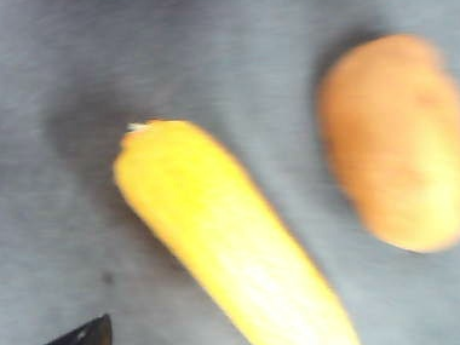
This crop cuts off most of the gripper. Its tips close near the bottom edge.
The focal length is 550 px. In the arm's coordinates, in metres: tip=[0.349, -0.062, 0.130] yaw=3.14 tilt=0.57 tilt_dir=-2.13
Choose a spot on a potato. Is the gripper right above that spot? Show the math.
Potato: at (400, 141)
Spot straight below the gripper: (227, 315)
Offset right in the image ≈ 0.063 m
Offset up in the image ≈ 0.068 m
Image right, in the arm's axes = (cos(yaw), sin(yaw)) = (cos(3.14), sin(3.14)) = (-1.000, 0.002)
Image up, in the arm's axes = (-sin(yaw), cos(yaw)) = (-0.002, -1.000)
Move = offset right * image right + offset up * image up = 0.063 * (-1.000, 0.002) + 0.068 * (-0.002, -1.000) = (-0.063, -0.068) m
New position = tip + move = (0.349, -0.062) + (-0.063, -0.068) = (0.286, -0.130) m
Length of the move = sqrt((-0.063)^2 + (-0.068)^2) = 0.093 m
Lined up (within 0.02 m)? 0.093 >= 0.02, so no
